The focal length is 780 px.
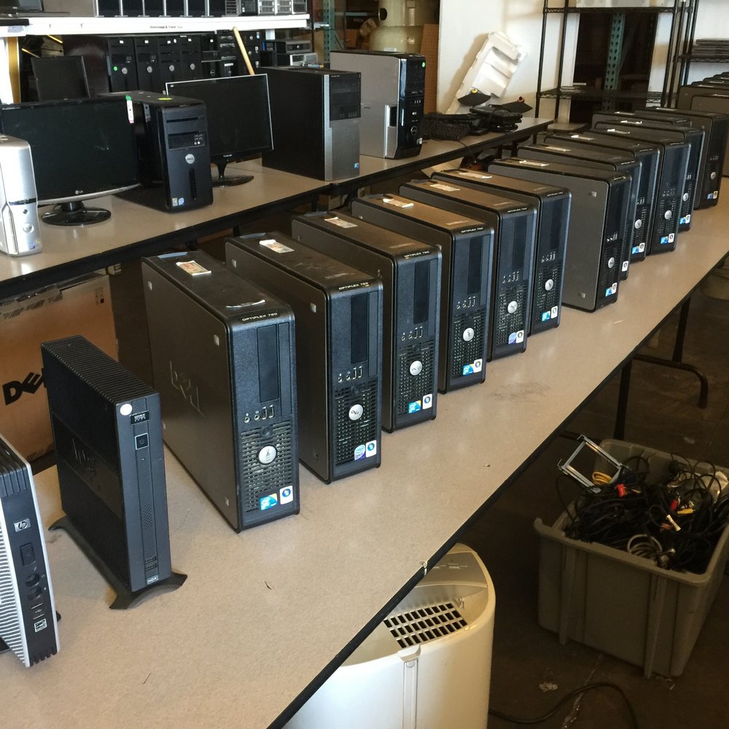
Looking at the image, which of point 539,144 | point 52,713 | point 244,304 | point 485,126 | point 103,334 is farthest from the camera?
point 485,126

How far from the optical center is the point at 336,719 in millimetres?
1109

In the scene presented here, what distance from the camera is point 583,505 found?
1.84 m

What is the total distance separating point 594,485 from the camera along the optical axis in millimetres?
1845

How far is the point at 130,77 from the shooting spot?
408cm

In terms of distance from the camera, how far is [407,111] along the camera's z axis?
3.28 metres

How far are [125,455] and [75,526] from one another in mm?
293

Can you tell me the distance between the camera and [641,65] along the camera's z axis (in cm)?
536

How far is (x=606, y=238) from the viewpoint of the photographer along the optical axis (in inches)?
69.9

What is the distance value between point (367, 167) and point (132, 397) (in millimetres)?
2549

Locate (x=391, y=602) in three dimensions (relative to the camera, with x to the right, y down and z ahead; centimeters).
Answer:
(3, 30, 98)

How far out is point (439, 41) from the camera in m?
5.89

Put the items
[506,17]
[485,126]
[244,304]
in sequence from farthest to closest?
[506,17], [485,126], [244,304]

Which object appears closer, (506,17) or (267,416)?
(267,416)

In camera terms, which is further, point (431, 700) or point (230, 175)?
point (230, 175)

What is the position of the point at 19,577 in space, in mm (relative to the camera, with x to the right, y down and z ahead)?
(-361, 222, 818)

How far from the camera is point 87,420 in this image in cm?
93

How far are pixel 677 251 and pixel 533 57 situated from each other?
3.84m

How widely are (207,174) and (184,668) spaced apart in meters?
2.11

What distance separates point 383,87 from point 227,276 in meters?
2.33

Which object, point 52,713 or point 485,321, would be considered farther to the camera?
point 485,321

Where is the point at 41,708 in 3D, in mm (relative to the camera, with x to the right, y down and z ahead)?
(-338, 360, 818)

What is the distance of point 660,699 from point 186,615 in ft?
4.02
